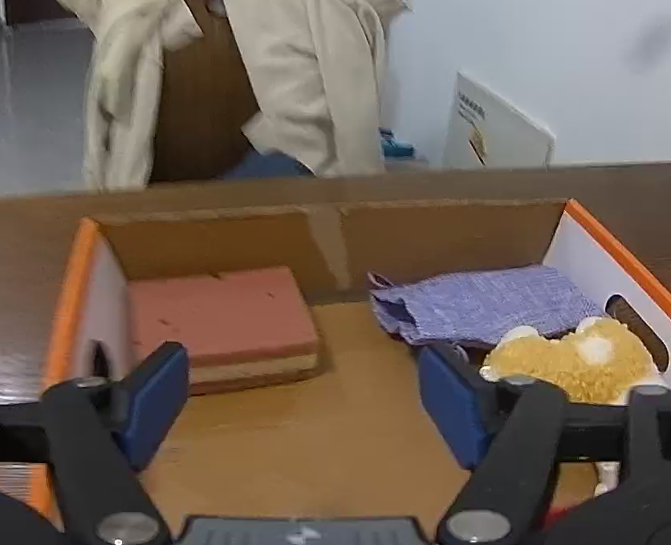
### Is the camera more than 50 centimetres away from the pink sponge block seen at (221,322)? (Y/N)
N

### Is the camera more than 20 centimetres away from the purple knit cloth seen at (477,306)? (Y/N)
Y

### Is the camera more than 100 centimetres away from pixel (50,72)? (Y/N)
Y

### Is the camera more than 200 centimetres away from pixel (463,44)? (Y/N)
N

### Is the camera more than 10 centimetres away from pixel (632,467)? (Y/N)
N

